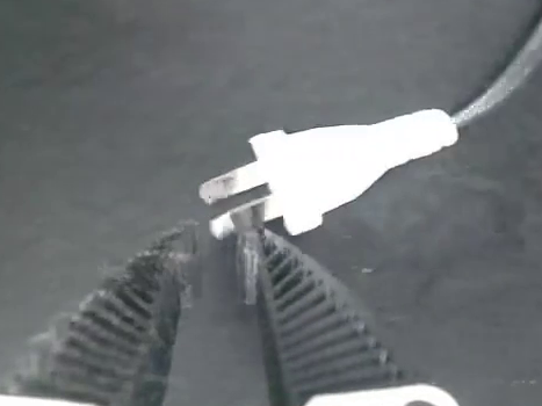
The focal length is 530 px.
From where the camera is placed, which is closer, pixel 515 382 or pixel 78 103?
pixel 78 103

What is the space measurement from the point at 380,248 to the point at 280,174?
1.29 inches

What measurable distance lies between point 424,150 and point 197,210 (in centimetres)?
5.6

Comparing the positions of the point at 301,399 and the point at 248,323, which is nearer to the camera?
the point at 301,399

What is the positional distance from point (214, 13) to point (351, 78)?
0.112 feet

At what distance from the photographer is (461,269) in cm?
14.1

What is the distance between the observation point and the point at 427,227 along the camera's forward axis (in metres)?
0.136

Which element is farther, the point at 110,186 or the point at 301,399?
the point at 110,186

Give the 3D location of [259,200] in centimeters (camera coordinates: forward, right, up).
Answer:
(12.9, -0.3, 0.1)

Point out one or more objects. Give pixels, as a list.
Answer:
- stiff cable [537, 48]

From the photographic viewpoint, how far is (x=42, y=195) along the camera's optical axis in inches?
4.93

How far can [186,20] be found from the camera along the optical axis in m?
0.113

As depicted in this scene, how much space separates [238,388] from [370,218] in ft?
0.199

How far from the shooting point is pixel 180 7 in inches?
4.39

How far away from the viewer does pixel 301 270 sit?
0.363 ft

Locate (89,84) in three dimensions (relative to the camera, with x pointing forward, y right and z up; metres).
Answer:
(0.116, -0.041, 0.027)

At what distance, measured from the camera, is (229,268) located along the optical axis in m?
0.136

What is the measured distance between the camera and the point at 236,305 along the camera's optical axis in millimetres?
140
